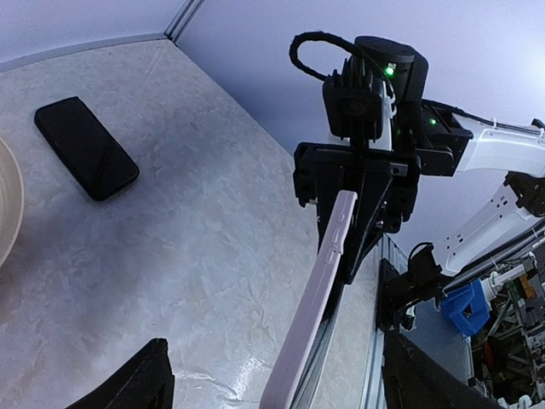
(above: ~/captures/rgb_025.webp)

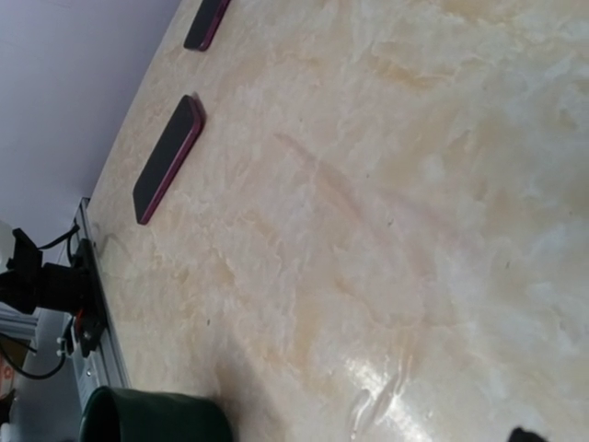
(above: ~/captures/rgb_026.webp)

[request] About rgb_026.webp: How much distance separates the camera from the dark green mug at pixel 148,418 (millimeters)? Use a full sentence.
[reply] From the lens, the dark green mug at pixel 148,418 is about 275 millimetres away.
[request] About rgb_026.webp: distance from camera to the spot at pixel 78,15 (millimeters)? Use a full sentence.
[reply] As far as I can tell, the spot at pixel 78,15 is 636 millimetres from the camera.
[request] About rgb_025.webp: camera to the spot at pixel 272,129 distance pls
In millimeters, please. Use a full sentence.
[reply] The image puts the spot at pixel 272,129 at a depth of 719 millimetres.
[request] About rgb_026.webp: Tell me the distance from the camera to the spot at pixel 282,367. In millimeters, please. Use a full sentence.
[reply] Measured from the camera, the spot at pixel 282,367 is 293 millimetres away.
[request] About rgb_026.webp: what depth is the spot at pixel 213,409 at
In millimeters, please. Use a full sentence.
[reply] The spot at pixel 213,409 has a depth from the camera of 324 millimetres.
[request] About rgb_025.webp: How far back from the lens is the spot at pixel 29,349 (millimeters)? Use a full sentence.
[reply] In camera coordinates, the spot at pixel 29,349 has a depth of 170 millimetres.
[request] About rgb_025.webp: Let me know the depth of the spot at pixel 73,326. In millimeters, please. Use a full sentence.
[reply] From the lens, the spot at pixel 73,326 is about 209 millimetres away.
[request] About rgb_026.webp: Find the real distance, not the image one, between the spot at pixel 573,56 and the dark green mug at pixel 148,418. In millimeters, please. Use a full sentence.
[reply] The dark green mug at pixel 148,418 lies at a distance from the spot at pixel 573,56 of about 310 millimetres.
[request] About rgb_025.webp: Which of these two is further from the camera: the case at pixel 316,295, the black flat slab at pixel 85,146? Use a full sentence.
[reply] Between the case at pixel 316,295 and the black flat slab at pixel 85,146, the greater distance from the camera belongs to the black flat slab.
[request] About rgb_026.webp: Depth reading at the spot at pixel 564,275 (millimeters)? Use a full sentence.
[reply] The camera sees the spot at pixel 564,275 at a depth of 177 millimetres.
